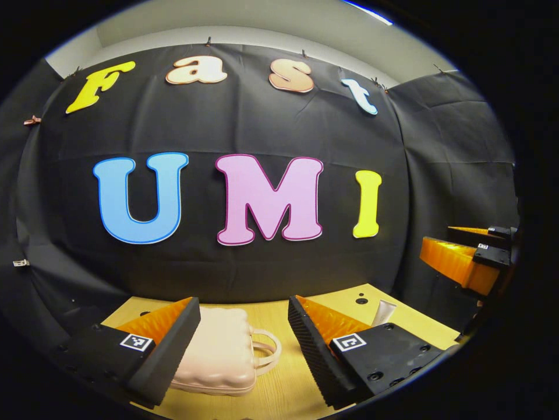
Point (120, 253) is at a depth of 0.467m.
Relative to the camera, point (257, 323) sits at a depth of 0.559m.
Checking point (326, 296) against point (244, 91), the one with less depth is point (244, 91).
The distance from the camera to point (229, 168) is 0.547m.
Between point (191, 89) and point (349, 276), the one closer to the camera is point (191, 89).
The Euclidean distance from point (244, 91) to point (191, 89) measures 0.196m.
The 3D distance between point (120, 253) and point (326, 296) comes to 0.869m.
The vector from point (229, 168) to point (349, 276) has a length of 0.714m.
